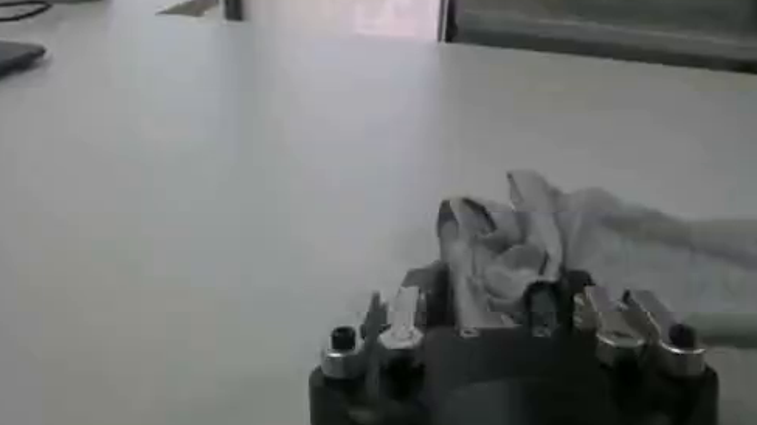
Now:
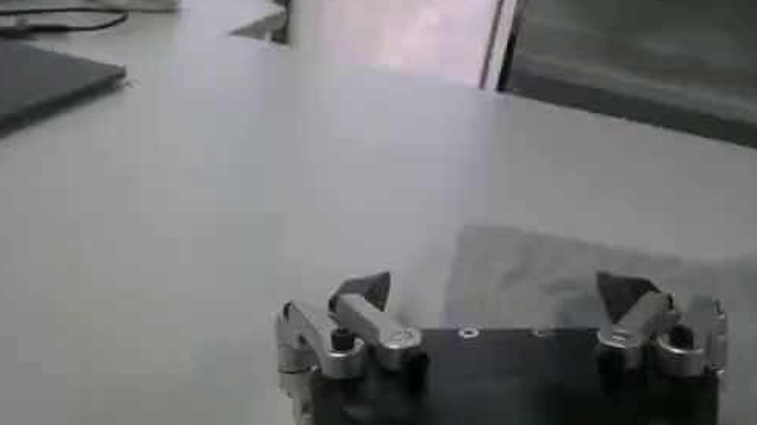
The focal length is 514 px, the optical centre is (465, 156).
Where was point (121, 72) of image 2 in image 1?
[37, 51]
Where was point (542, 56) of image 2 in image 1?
[492, 11]
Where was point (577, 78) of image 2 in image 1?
[523, 29]
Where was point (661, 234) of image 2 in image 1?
[557, 138]
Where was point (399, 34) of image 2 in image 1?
[353, 11]
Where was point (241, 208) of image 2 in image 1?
[153, 147]
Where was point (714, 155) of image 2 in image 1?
[631, 74]
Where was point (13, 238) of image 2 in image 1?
out of view
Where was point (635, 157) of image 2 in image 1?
[549, 81]
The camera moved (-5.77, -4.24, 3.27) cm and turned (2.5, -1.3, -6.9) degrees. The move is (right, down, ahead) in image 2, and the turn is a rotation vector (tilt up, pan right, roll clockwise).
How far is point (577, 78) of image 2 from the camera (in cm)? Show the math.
Same point in image 1: (523, 29)
Lens distortion: small
With the camera's turn undone = (523, 29) rotated by (-2.5, 1.3, 6.9) degrees = (548, 61)
Parallax in x = 548 − 577 = -29 px
Pixels from centre = 548 − 465 = 83 px
Depth = (focal length × move right − pixels from centre × move ahead) ÷ parallax = (514 × (-5.77) − 83 × 3.27) ÷ (-29) = (-2965.78 − 271.41) ÷ (-29) = -3237.19 ÷ (-29) = 111.6 cm
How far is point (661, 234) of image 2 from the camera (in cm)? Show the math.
Same point in image 1: (557, 138)
Lens distortion: small
With the camera's turn undone = (557, 138) rotated by (-2.5, 1.3, 6.9) degrees = (569, 172)
Parallax in x = 569 − 661 = -92 px
Pixels from centre = 569 − 465 = 104 px
Depth = (focal length × move right − pixels from centre × move ahead) ÷ parallax = (514 × (-5.77) − 104 × 3.27) ÷ (-92) = (-2965.78 − 340.08) ÷ (-92) = -3305.86 ÷ (-92) = 35.9 cm
